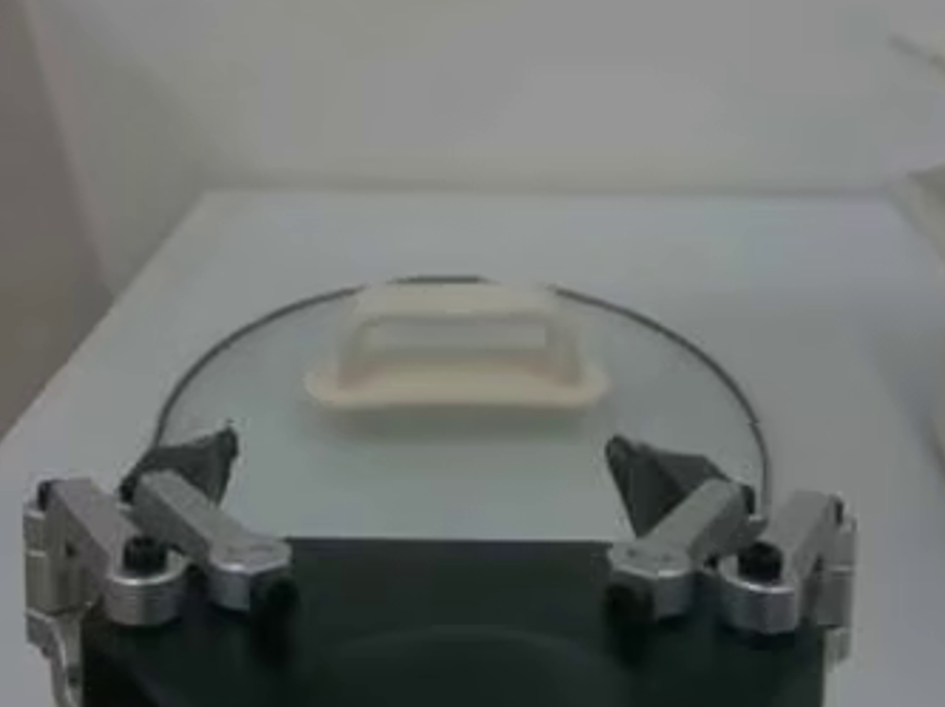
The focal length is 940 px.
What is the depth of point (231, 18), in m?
0.70
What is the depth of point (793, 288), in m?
0.56
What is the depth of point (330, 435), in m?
0.44
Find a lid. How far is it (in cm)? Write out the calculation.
Pixel: (452, 469)
Edges: (168, 414), (750, 414)
Size in pixels = 750 - 168 = 582 px
Actual size: about 28.3 cm
Distance = focal length * actual size / size in pixels = 940 * 28.3 / 582 = 45.7 cm
